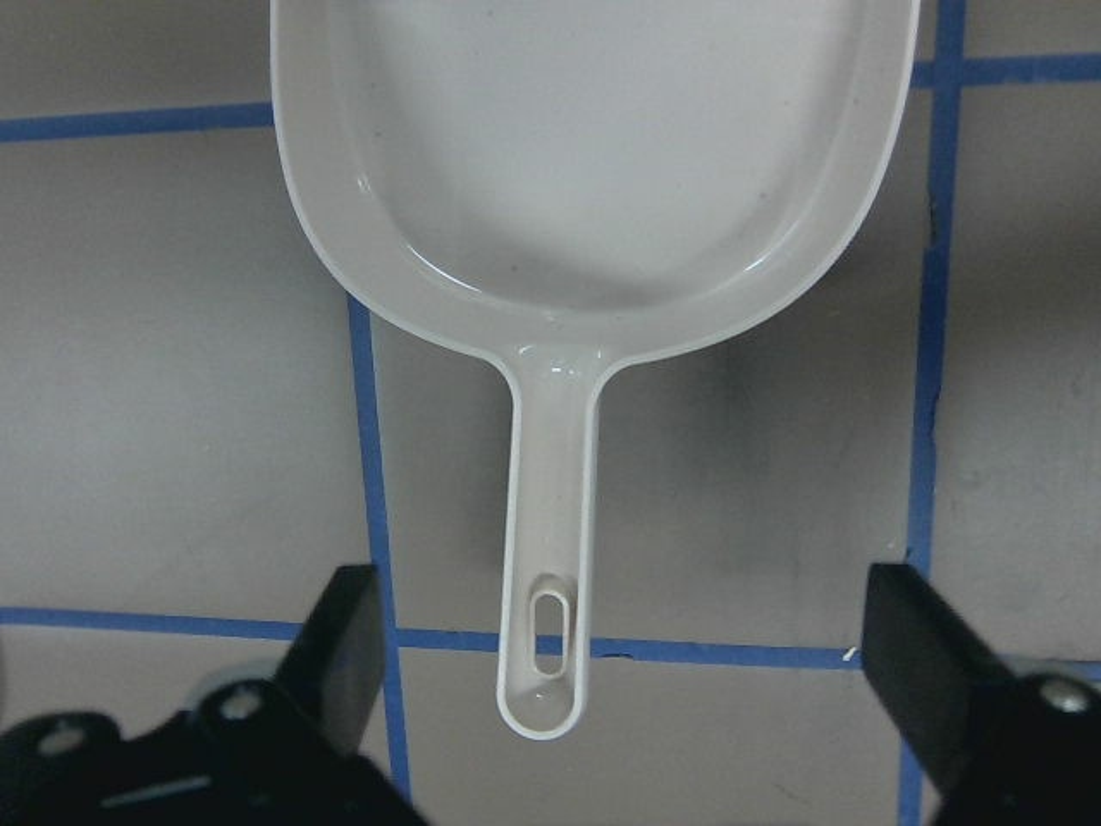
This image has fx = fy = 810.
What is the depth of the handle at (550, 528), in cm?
27.4
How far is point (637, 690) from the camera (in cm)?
36.7
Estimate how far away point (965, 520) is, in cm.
33.3
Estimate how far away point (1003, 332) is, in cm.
31.8
